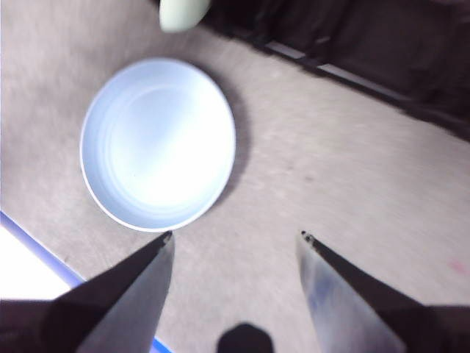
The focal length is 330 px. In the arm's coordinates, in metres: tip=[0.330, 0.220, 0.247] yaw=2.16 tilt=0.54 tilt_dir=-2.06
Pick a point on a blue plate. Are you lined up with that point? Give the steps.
Blue plate: at (158, 143)
Going straight down, the gripper lands at: (297, 221)
Error right in the image ≈ -0.169 m
Error up in the image ≈ 0.091 m
Image right, in the arm's axes = (cos(yaw), sin(yaw)) = (cos(2.16), sin(2.16)) = (-0.556, 0.831)
Image up, in the arm's axes = (-sin(yaw), cos(yaw)) = (-0.831, -0.556)
Move = error right · image right + error up · image up = -0.169 · (-0.556, 0.831) + 0.091 · (-0.831, -0.556) = (0.018, -0.191) m
Target = tip + move = (0.330, 0.220) + (0.018, -0.191) = (0.348, 0.029) m
Distance to move = √(0.018² + (-0.191)²) = 0.192 m
Lined up (within 0.02 m)? 0.192 ≥ 0.02, so no
